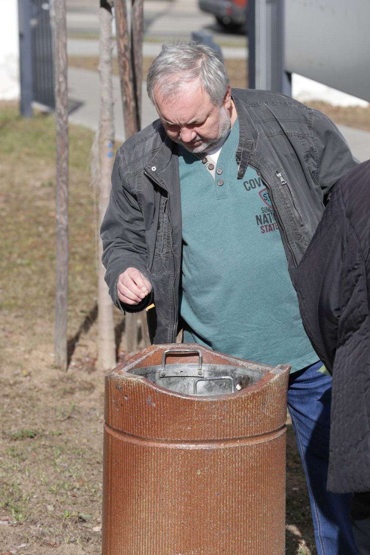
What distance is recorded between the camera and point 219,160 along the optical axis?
4221 millimetres

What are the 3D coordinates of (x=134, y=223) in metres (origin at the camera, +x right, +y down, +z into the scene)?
(-0.18, -0.19, 4.50)

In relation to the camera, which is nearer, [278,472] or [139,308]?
[278,472]

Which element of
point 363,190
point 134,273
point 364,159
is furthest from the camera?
point 364,159

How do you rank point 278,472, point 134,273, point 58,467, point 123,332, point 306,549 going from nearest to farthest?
point 278,472
point 134,273
point 306,549
point 58,467
point 123,332

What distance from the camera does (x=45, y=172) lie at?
663 inches

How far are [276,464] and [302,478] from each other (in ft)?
10.5

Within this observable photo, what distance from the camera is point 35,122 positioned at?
850 inches

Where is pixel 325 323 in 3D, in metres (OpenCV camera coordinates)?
(0.35, 0.11, 3.16)

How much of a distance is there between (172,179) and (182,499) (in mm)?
1315

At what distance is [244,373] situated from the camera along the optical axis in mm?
3788

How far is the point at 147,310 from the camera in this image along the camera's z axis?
183 inches

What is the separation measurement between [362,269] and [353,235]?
81 mm

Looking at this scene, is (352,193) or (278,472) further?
(278,472)

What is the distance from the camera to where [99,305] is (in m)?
8.24

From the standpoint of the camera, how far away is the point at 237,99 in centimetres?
436

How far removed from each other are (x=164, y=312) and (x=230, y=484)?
1.20 m

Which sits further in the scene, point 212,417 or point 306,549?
point 306,549

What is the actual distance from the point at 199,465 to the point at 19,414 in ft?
14.2

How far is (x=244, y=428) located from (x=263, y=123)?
4.46 ft

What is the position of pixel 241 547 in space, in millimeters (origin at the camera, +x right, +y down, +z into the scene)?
(150, 722, 3389)

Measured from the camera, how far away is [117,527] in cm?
348

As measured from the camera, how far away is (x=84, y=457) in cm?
674
